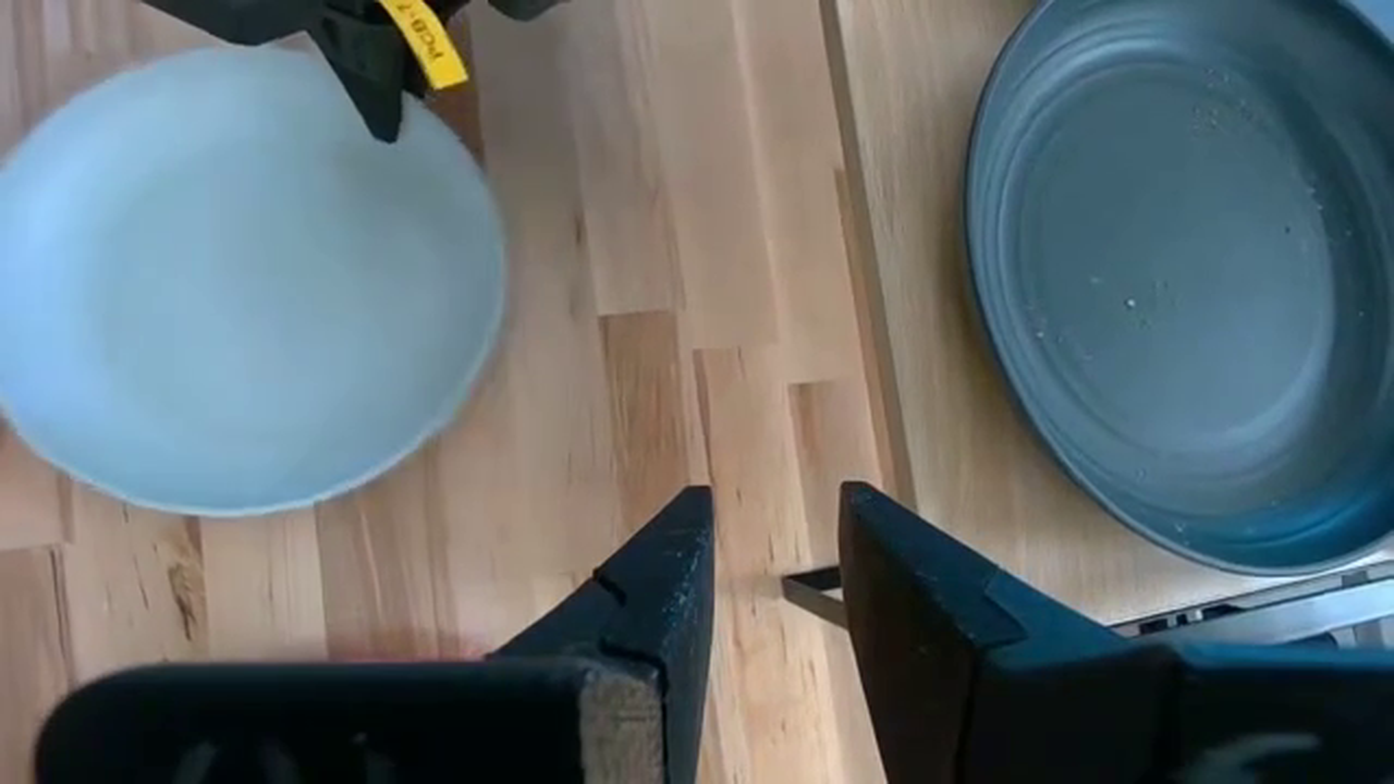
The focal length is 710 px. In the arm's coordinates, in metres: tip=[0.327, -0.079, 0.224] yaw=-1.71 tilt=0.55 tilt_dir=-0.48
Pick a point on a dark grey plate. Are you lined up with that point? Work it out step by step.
Dark grey plate: at (1183, 155)
Spot straight below the gripper: (630, 508)
Offset right in the picture ~ 0.163 m
Offset up in the picture ~ 0.116 m
Picture right, in the arm's axes = (cos(yaw), sin(yaw)) = (cos(-1.71), sin(-1.71)) = (-0.139, -0.990)
Picture up, in the arm's axes = (-sin(yaw), cos(yaw)) = (0.990, -0.139)
Move = offset right * picture right + offset up * picture up = 0.163 * (-0.139, -0.990) + 0.116 * (0.990, -0.139) = (0.092, -0.177) m
Goal = tip + move = (0.327, -0.079) + (0.092, -0.177) = (0.419, -0.256) m
Distance to move = sqrt(0.092**2 + (-0.177)**2) = 0.199 m
Lined up (within 0.02 m)? 0.199 >= 0.02, so no
